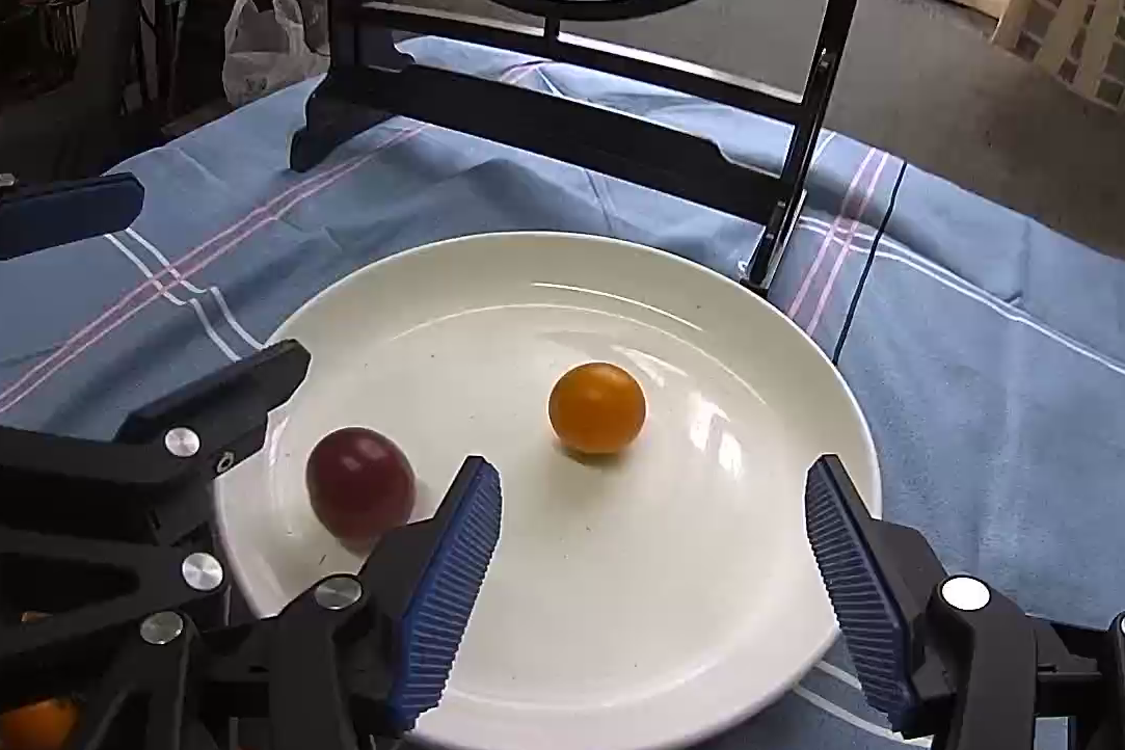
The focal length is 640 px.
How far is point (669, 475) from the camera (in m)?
0.254
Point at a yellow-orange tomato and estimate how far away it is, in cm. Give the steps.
Location: (596, 407)
Edges: (548, 408), (645, 408)
Size in the image = 645 - 548 = 97 px
Actual size ≈ 3.8 cm
Distance from the camera = focal length × actual size / size in the image = 640 × 3.8 / 97 = 25.1 cm
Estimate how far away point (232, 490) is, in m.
0.181
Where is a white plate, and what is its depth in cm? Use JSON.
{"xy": [653, 599], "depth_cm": 20.8}
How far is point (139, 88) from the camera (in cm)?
148.0
